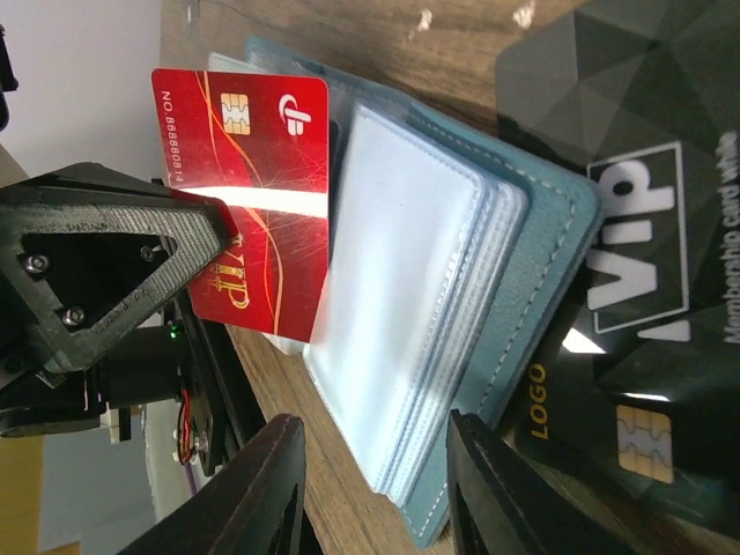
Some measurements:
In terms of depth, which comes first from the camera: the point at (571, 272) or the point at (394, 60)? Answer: The point at (571, 272)
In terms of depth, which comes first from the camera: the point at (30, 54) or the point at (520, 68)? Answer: The point at (520, 68)
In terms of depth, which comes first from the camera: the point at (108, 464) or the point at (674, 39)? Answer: The point at (674, 39)
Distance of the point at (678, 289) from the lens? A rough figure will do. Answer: Approx. 0.07 m
